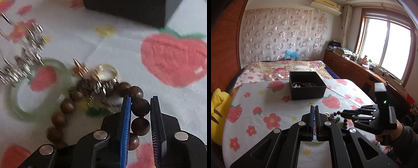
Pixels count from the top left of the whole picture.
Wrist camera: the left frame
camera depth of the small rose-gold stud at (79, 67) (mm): 176
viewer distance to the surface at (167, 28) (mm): 190
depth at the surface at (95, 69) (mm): 173
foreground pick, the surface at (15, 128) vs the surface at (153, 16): surface at (15, 128)
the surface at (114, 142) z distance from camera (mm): 83
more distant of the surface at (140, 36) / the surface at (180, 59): surface at (140, 36)
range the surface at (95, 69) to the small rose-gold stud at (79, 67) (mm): 16
